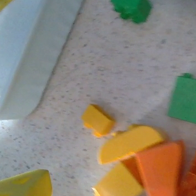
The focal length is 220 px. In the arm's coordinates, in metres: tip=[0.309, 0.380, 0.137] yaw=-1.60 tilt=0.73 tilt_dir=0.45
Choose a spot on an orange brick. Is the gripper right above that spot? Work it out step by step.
Orange brick: pixel (161, 183)
Spot straight below the gripper: (166, 159)
Error right in the image ≈ -0.004 m
Error up in the image ≈ -0.019 m
Image right, in the arm's axes = (cos(yaw), sin(yaw)) = (cos(-1.60), sin(-1.60)) = (-0.029, -1.000)
Image up, in the arm's axes = (-sin(yaw), cos(yaw)) = (1.000, -0.029)
Move = error right · image right + error up · image up = -0.004 · (-0.029, -1.000) + (-0.019) · (1.000, -0.029) = (-0.019, 0.005) m
Goal = tip + move = (0.309, 0.380) + (-0.019, 0.005) = (0.290, 0.385) m
Length of the move = √((-0.019)² + 0.005²) = 0.01965 m
Lined up (within 0.02 m)? 0.01965 < 0.02, so yes
